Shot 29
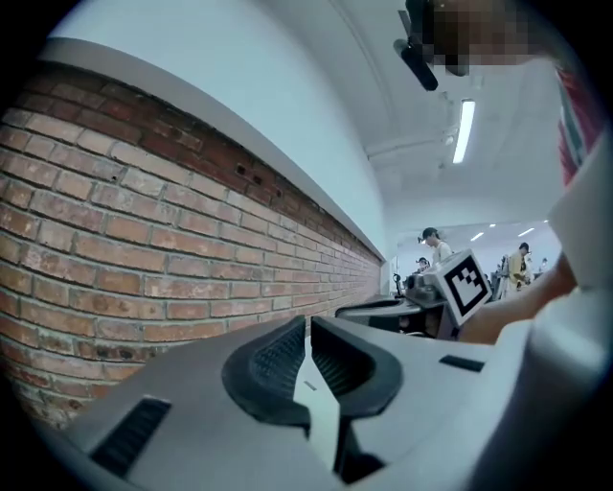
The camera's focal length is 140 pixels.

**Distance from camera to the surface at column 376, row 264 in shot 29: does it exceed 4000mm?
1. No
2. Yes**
1.

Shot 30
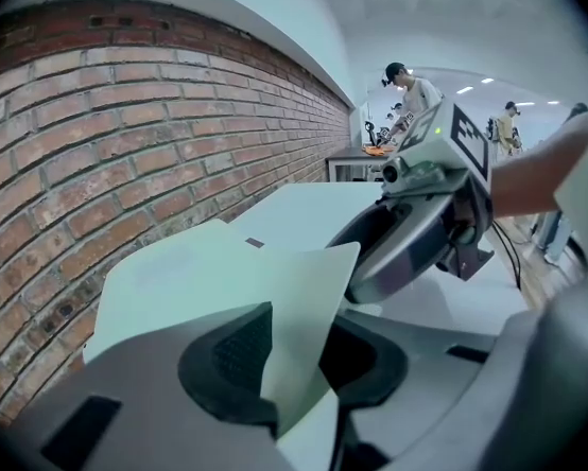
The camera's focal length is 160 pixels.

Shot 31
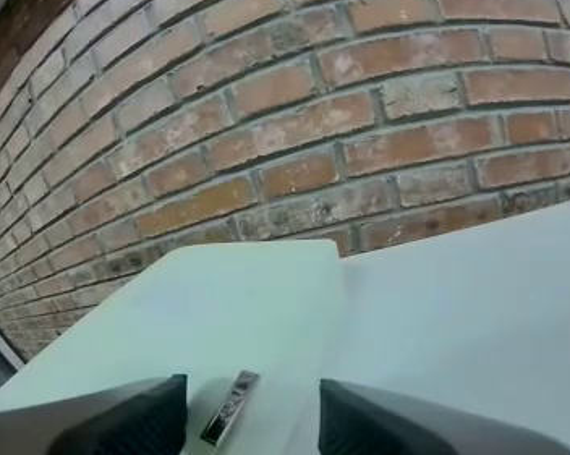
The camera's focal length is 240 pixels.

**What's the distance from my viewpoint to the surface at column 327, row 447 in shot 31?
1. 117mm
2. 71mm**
2.

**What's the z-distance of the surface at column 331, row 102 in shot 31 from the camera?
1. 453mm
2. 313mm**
2.

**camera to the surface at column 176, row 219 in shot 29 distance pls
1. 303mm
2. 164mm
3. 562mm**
1.

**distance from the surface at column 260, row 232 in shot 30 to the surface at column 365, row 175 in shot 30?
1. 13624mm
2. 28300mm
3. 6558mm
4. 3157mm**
4.

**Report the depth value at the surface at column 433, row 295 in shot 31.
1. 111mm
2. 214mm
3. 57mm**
2.

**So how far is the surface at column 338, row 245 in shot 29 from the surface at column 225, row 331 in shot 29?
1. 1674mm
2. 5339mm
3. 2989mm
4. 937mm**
4.

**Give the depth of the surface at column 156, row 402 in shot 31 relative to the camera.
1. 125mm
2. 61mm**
2.

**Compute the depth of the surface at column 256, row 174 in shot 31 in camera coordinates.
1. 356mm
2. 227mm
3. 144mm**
1.

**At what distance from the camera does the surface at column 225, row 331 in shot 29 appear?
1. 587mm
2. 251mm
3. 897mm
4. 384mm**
4.

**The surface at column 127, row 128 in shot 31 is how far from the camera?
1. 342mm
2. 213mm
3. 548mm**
1.

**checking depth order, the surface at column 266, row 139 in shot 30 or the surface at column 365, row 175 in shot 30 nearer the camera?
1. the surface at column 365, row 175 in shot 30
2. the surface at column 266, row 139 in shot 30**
2.

